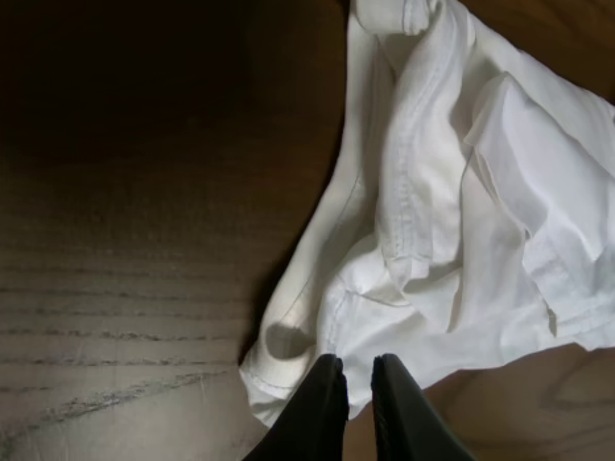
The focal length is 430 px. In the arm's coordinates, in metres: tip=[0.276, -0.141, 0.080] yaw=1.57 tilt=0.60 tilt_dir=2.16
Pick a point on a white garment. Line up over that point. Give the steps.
White garment: pixel (521, 215)
Going straight down, the gripper lands at: (246, 279)
Gap right in the picture ≈ 0.103 m
Gap up in the picture ≈ 0.026 m
Picture right, in the arm's axes = (cos(yaw), sin(yaw)) = (cos(1.57), sin(1.57)) = (0.001, 1.000)
Picture up, in the arm's axes = (-sin(yaw), cos(yaw)) = (-1.000, 0.001)
Move = gap right * picture right + gap up * picture up = 0.103 * (0.001, 1.000) + 0.026 * (-1.000, 0.001) = (-0.026, 0.103) m
Target = tip + move = (0.276, -0.141) + (-0.026, 0.103) = (0.250, -0.038) m
Length of the move = sqrt((-0.026)^2 + 0.103^2) = 0.106 m
Lined up before the move (within 0.02 m)? 0.106 >= 0.02, so no
